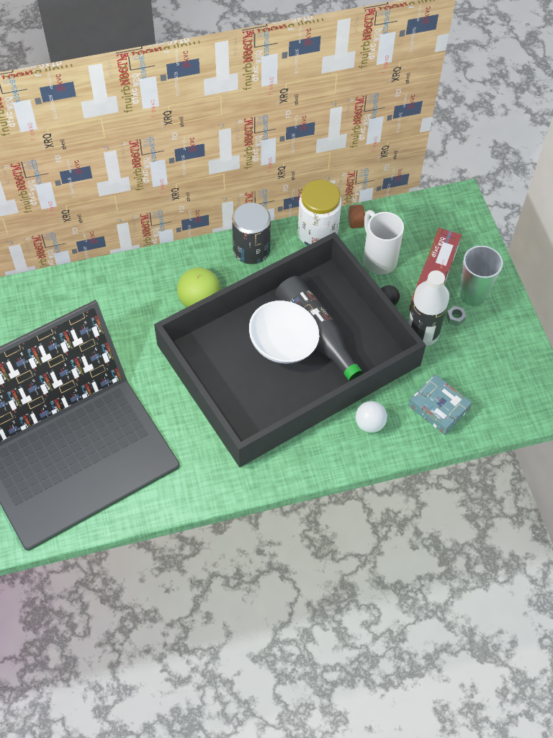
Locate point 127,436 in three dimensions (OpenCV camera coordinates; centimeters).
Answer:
(-26.9, 12.1, 199.9)

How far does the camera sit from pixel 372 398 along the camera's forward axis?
6.754 ft

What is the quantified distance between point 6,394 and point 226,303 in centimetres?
44.6

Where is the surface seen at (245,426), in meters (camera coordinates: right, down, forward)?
(-0.056, 0.104, 2.023)

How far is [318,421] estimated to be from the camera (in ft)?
6.644

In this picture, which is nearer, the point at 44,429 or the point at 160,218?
the point at 44,429

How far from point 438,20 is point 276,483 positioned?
1.018 meters

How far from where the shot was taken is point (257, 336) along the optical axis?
2.051 metres

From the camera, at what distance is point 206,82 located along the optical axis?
224.7 centimetres

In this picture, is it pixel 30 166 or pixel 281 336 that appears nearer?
pixel 281 336

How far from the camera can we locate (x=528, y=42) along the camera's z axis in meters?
3.629

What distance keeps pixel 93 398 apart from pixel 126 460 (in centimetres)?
14.2

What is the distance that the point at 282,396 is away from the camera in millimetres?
2055

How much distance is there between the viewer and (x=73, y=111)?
7.276 ft

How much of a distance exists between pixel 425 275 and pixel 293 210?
2.066 ft

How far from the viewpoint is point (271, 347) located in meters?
2.052
